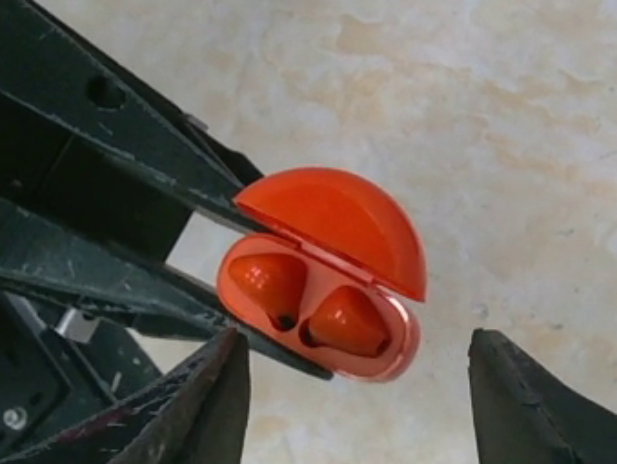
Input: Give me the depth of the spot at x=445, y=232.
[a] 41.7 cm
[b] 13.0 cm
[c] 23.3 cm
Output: [a]
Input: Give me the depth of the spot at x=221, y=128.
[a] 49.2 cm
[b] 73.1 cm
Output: [a]
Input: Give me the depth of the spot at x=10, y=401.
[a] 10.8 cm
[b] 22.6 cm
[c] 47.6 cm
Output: [c]
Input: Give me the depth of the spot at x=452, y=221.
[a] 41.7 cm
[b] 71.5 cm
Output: [a]
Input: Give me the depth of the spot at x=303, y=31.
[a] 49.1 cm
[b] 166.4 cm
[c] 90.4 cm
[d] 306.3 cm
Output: [a]
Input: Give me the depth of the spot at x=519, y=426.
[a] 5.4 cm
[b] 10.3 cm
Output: [b]
